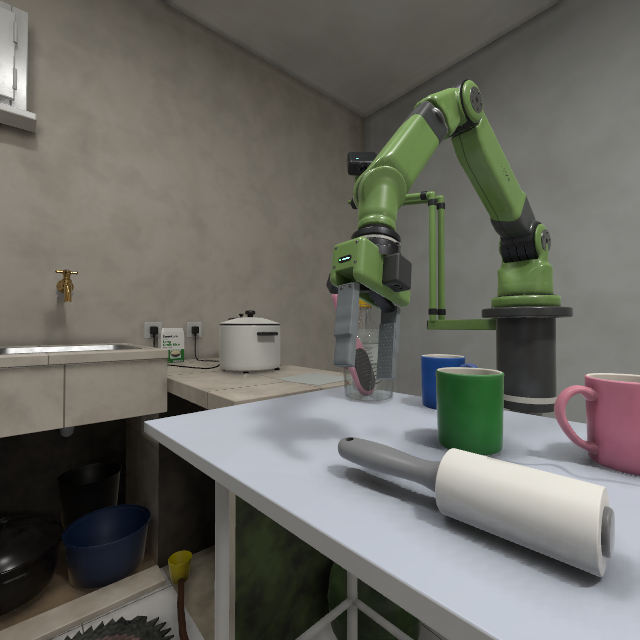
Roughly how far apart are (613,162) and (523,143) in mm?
459

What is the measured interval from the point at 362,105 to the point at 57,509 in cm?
310.6

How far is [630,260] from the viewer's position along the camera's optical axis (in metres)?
1.610

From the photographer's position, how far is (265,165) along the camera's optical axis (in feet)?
7.321

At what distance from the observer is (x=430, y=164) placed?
239.8cm

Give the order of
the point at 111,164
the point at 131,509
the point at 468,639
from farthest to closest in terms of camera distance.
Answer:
1. the point at 111,164
2. the point at 131,509
3. the point at 468,639

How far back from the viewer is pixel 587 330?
5.673 ft

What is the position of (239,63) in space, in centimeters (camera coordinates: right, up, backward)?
(-48.8, 155.4, -211.9)

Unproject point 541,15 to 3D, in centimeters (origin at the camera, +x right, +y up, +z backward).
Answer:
(120.0, 165.0, -189.6)

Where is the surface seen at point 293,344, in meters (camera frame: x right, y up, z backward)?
(-0.179, -0.165, -2.359)

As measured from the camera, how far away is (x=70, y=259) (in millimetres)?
1559

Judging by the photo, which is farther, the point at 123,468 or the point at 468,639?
the point at 123,468

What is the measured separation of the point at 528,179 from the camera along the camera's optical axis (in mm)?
1936

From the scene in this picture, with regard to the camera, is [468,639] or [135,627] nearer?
[468,639]

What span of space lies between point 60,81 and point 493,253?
2.332 metres

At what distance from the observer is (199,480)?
4.596 feet

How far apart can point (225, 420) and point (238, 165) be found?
6.292ft

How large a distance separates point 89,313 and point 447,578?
1803 mm

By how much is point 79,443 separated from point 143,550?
1.888 ft

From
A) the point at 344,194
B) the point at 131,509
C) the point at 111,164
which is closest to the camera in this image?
the point at 131,509

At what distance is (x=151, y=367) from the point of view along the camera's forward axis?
119.6cm

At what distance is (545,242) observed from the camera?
28.43 inches
